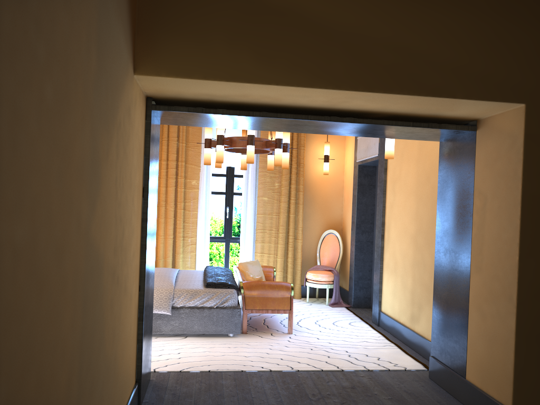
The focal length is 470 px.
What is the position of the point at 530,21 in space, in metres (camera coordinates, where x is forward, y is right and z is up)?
(3.04, 1.70, 1.24)

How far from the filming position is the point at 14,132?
1.10 metres

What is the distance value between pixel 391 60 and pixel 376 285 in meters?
3.73

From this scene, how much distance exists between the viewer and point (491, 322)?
3.32 metres

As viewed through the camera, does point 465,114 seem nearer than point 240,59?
No

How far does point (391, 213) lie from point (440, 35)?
10.1 feet

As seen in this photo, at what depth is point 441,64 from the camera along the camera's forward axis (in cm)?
297

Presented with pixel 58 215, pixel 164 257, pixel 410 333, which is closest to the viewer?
pixel 58 215

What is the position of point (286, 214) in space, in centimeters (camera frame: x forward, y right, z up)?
(750, 27, -4)

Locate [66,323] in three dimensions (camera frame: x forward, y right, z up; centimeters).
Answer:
(158, -69, -38)

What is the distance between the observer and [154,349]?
15.2ft

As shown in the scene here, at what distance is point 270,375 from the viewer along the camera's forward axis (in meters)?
4.07

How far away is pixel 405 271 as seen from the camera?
532cm

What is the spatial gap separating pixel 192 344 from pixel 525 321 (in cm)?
314

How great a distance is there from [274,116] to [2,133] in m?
2.48

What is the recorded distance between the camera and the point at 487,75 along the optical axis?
3010 millimetres

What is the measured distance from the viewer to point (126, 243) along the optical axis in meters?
2.69

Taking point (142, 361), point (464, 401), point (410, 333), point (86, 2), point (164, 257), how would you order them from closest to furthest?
point (86, 2)
point (142, 361)
point (464, 401)
point (410, 333)
point (164, 257)

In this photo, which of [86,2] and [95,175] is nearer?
[86,2]

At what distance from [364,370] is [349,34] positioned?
2.94 metres

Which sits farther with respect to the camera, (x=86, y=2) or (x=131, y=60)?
(x=131, y=60)

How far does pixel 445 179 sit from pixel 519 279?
1.23m

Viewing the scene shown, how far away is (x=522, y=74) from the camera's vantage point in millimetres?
3041
